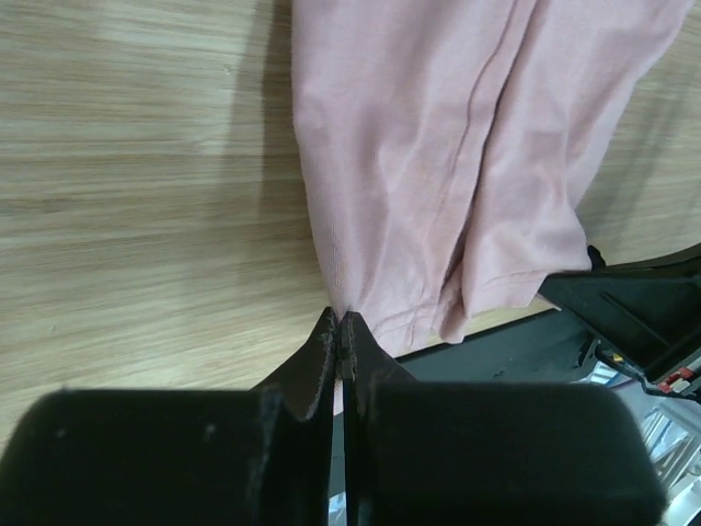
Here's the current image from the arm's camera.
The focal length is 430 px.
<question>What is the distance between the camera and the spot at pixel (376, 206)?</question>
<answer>roughly 7.4 in</answer>
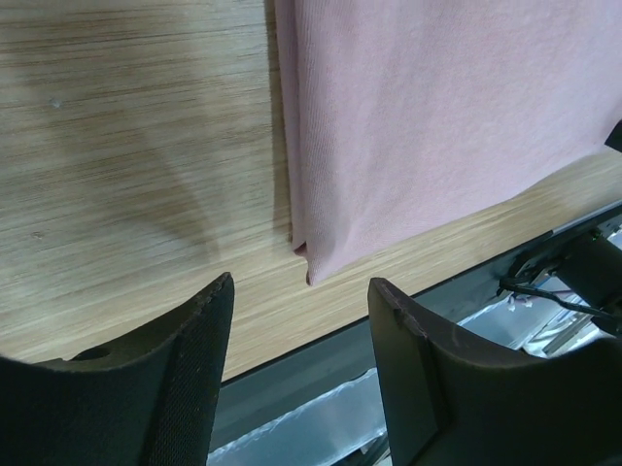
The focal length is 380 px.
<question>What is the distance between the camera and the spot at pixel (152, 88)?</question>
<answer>roughly 3.8 in</answer>
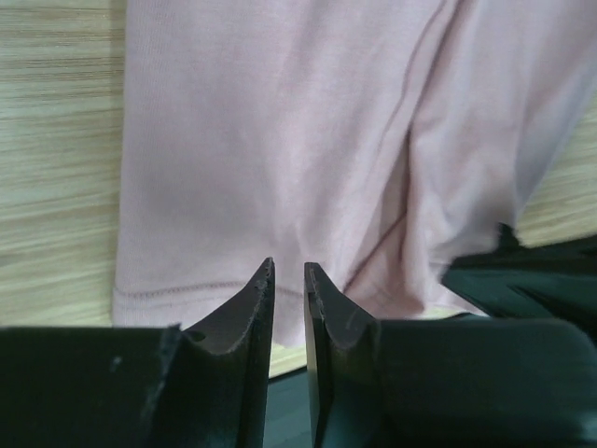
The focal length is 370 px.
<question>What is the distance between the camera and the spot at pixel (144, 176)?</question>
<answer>roughly 5.2 in</answer>
